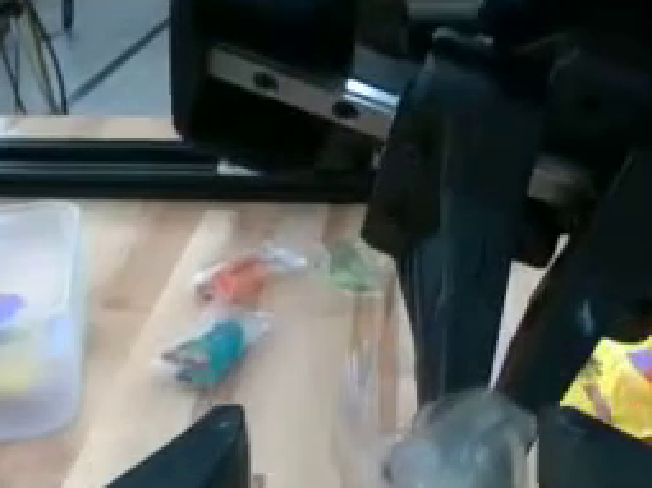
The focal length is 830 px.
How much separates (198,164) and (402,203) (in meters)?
0.464

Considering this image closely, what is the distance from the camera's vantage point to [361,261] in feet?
1.718

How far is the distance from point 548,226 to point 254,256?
1.136ft

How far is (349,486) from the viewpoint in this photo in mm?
349

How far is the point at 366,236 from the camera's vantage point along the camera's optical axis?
0.676ft

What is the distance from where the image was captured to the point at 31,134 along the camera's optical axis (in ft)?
2.359

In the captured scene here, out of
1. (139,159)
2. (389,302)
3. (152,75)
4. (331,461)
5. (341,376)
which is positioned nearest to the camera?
(331,461)

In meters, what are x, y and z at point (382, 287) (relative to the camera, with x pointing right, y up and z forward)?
(0.034, -0.027, 0.497)

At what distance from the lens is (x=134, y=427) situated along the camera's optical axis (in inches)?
15.16

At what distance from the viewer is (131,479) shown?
0.264ft

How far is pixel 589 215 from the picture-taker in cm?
17.3

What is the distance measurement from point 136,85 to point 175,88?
11.489ft

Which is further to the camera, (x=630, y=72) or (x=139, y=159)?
(x=139, y=159)

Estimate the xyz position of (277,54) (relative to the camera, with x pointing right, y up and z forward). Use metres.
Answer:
(-0.011, 0.043, 0.191)

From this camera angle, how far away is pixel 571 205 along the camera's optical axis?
19.2 cm

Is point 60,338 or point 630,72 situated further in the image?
point 60,338

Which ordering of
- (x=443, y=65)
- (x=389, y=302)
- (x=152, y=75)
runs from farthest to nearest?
(x=152, y=75) > (x=389, y=302) > (x=443, y=65)

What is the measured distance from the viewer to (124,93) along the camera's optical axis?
3462mm

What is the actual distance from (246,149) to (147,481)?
0.146 metres

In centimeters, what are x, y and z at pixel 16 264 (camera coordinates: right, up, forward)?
(-17.2, -1.2, 45.8)

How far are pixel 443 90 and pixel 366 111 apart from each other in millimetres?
28

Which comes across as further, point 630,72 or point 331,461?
point 331,461
